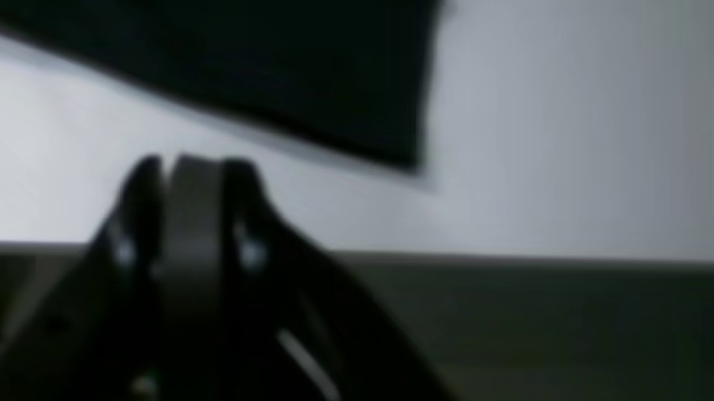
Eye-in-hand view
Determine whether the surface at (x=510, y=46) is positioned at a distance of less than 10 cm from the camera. no
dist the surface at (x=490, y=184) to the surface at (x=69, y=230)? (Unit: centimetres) 13.3
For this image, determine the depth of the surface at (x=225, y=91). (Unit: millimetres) 219
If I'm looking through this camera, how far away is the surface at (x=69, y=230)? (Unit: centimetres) 18.8
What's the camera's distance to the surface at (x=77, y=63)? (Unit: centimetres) 20.8
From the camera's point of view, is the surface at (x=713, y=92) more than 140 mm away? yes
